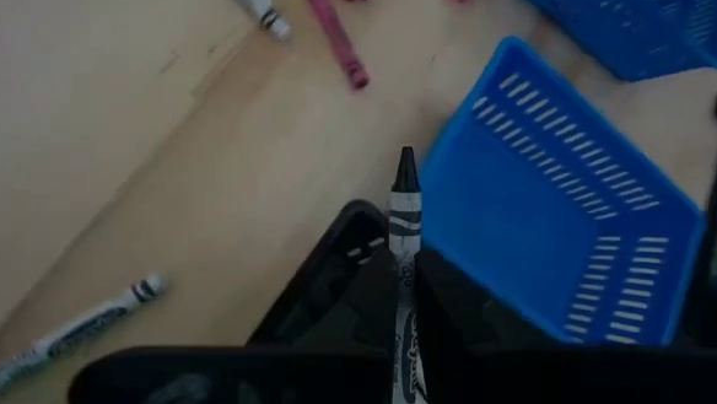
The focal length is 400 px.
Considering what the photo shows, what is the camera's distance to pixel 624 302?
0.22 meters

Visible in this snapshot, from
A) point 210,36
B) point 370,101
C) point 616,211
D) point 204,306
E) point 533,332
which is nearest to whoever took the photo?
point 533,332

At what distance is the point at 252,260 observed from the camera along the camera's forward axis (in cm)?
19.1

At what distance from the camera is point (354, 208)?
0.15m

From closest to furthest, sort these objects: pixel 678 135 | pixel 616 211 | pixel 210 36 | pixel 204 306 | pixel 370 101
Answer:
pixel 204 306
pixel 210 36
pixel 370 101
pixel 616 211
pixel 678 135

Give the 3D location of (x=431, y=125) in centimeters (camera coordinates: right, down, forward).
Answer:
(4.4, -4.5, 23.7)

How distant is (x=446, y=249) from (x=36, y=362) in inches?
6.45

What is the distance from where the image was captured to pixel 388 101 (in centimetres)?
23.0

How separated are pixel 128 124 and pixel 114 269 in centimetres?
6.5

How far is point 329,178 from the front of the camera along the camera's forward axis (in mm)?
210

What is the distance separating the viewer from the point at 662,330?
0.644 feet

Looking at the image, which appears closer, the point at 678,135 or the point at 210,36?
the point at 210,36

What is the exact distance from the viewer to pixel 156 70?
191 mm

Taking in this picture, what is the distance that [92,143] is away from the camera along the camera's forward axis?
0.580 ft

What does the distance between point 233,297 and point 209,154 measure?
0.07 meters

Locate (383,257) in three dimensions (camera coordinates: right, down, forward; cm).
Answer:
(0.6, 1.4, 9.7)

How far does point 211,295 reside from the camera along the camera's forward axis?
18.2 cm

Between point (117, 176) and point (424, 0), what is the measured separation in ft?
0.67

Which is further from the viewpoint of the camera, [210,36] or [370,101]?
[370,101]

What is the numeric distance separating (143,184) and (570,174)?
0.776 feet

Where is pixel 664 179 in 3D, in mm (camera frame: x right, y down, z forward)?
(169, -12, 213)

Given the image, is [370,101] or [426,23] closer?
[370,101]

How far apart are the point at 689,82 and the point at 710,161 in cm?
6.9
